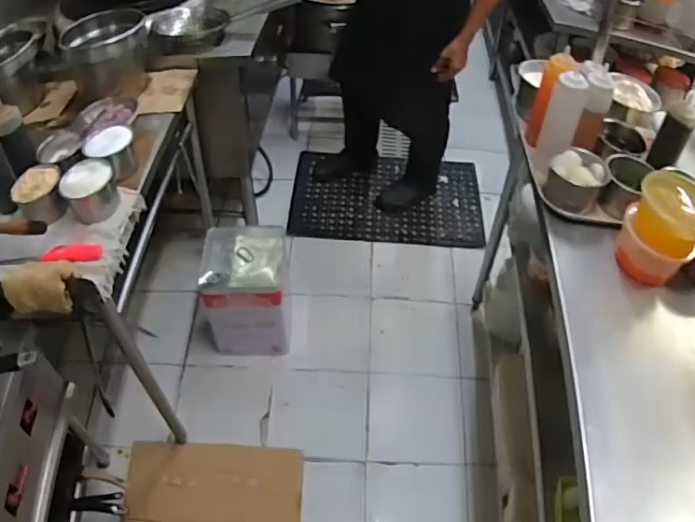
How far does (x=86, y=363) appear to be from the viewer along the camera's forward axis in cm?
146.1

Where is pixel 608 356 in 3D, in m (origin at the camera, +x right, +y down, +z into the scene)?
(0.401, 0.135, 0.810)

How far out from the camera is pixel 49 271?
92.9 centimetres

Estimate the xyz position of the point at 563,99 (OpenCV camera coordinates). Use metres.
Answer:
(0.397, -0.324, 1.010)

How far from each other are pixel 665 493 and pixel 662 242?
16.68 inches

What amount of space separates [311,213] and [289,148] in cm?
31.7

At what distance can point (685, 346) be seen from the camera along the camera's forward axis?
0.807 meters

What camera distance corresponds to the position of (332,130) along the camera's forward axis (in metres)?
2.305

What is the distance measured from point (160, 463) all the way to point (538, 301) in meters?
1.102

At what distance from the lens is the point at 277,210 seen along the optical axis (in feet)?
6.768

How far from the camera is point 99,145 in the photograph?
3.511ft

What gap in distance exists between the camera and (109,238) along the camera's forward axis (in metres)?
1.032

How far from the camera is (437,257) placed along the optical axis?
201.4 centimetres

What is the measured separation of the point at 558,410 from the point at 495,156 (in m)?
1.535

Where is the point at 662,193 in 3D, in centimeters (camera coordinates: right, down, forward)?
(50.9, -13.4, 84.1)

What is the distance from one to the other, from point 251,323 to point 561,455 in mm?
887

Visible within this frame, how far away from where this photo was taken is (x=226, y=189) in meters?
1.882
